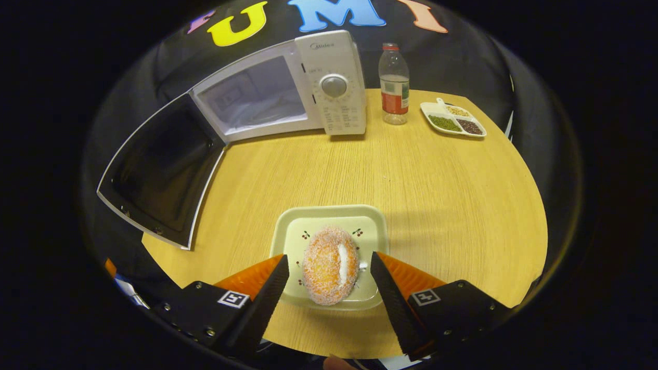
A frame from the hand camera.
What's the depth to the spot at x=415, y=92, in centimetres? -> 43.1 cm
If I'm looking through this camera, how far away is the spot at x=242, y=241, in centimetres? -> 23.2 cm
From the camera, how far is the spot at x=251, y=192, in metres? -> 0.294 m
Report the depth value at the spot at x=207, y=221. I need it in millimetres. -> 272 mm
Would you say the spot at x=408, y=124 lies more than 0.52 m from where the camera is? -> no
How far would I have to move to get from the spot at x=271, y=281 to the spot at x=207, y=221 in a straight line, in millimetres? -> 278 mm
